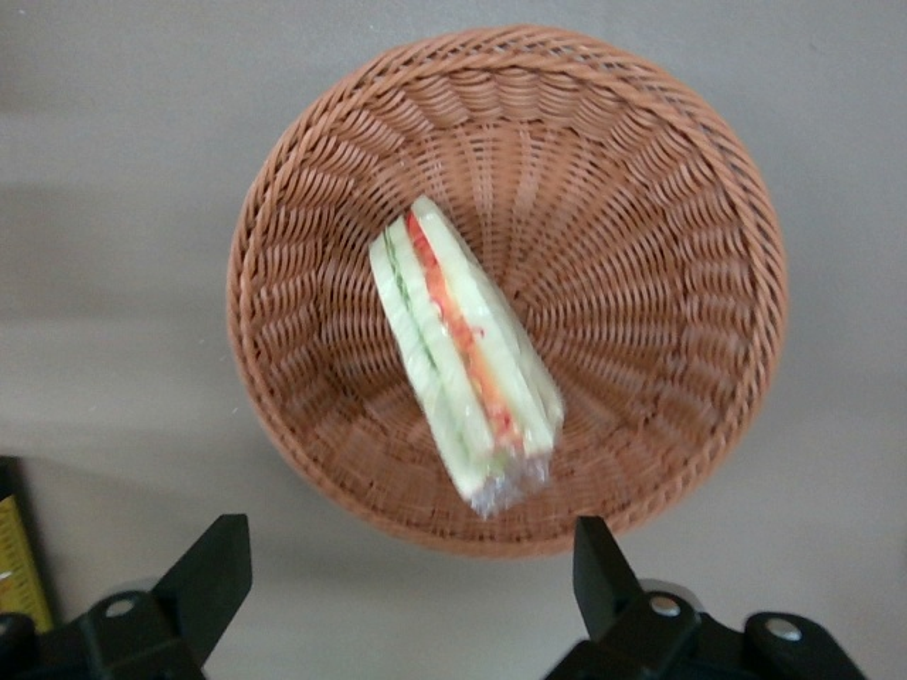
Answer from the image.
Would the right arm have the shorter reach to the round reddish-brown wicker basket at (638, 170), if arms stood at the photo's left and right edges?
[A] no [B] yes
[B]
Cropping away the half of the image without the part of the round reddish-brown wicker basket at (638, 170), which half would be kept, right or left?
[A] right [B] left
[A]
